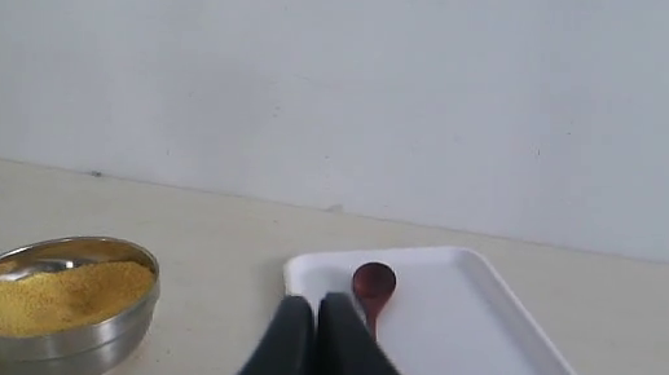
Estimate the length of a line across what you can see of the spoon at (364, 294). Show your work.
Real size ≈ 3.1 cm
Edges: (352, 290), (385, 303)
Size in pixels = √((385 - 352)² + (303 - 290)²) = 35 px
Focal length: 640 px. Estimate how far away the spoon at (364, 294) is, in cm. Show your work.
Distance from the camera = focal length × real size / size in pixels = 640 × 3.1 / 35 = 56.7 cm
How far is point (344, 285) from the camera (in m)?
0.593
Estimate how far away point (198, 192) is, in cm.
80.0
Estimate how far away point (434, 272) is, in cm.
62.4
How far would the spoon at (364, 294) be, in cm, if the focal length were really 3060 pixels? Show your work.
Distance from the camera = focal length × real size / size in pixels = 3060 × 3.1 / 35 = 271.0 cm
